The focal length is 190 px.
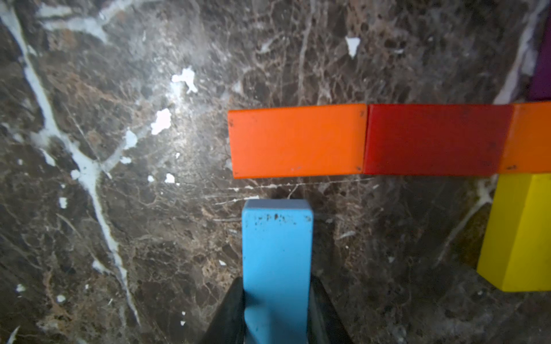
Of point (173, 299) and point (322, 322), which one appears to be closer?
point (322, 322)

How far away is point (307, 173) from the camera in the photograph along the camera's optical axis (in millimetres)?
89

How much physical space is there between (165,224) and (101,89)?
73 millimetres

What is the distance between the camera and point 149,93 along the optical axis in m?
0.096

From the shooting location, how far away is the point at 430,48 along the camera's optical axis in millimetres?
89

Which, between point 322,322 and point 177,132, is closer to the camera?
point 322,322

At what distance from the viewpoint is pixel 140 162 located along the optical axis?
4.13 inches

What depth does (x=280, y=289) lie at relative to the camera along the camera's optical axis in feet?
0.272

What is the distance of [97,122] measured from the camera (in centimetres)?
10.0

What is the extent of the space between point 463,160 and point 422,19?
0.062 metres

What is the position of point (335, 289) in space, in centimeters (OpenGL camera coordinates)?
(3.9, -6.7, -12.2)

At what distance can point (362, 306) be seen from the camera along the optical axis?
0.124 m

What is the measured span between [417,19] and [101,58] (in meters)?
0.148

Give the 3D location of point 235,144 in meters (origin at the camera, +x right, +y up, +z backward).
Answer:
(-0.017, 0.013, -0.087)

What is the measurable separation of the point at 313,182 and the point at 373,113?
0.042 m

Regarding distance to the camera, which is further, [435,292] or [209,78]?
[435,292]

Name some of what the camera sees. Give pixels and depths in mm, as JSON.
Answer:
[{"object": "end orange block", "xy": [297, 142], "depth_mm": 86}, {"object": "light blue block", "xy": [277, 252], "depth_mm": 80}]

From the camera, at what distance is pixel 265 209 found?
7.7 centimetres
